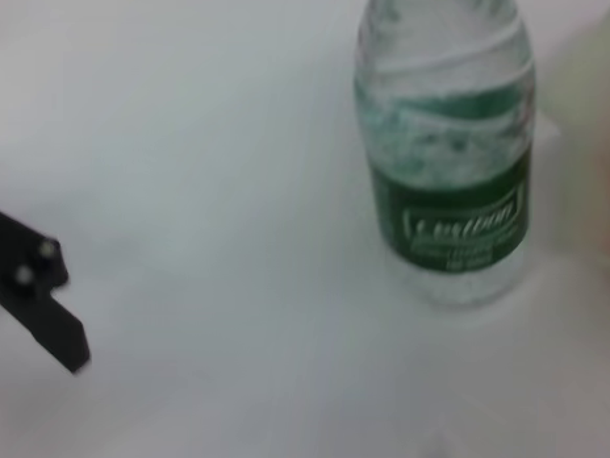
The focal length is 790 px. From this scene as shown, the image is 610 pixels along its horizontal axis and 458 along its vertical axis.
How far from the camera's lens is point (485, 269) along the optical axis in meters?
0.307

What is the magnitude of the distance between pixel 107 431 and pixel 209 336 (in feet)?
0.184

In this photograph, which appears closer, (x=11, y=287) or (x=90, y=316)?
(x=11, y=287)

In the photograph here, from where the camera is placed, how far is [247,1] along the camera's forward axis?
0.487 m

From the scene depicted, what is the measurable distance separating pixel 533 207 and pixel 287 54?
17.1cm

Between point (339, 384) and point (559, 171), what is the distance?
14.1 cm

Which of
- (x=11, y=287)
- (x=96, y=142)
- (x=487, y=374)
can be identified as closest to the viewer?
(x=11, y=287)

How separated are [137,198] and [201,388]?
0.386ft

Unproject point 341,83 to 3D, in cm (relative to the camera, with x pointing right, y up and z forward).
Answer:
(1.9, 7.8, 42.7)

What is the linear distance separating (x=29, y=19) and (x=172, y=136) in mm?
171

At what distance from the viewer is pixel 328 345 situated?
1.081 ft

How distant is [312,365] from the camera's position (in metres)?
0.325

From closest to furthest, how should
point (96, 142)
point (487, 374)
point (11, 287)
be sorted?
1. point (11, 287)
2. point (487, 374)
3. point (96, 142)

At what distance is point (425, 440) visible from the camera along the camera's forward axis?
29.8 centimetres

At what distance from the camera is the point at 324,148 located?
1.310 ft

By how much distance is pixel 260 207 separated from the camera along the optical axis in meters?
0.383

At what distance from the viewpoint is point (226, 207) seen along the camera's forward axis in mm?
386

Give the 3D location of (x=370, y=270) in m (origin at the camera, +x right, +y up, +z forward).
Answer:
(0.028, -0.018, 0.349)

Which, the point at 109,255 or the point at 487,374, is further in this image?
the point at 109,255

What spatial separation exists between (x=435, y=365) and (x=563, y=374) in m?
0.046

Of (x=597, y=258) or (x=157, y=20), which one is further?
(x=157, y=20)

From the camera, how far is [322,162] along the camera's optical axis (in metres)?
0.393

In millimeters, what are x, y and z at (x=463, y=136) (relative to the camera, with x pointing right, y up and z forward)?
(50, 29, 254)
